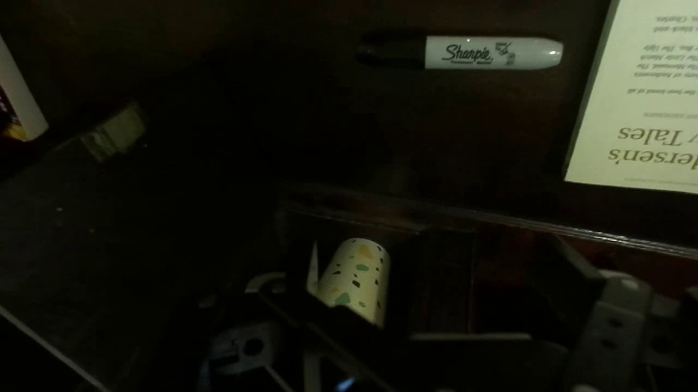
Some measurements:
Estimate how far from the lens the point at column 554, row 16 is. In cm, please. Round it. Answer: 25cm
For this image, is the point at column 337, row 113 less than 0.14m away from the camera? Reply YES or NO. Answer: NO
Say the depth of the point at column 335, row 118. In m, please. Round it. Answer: 0.34m
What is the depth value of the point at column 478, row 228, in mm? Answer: 373mm
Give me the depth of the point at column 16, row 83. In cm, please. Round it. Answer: 40cm
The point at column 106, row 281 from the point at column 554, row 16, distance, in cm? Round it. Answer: 32cm
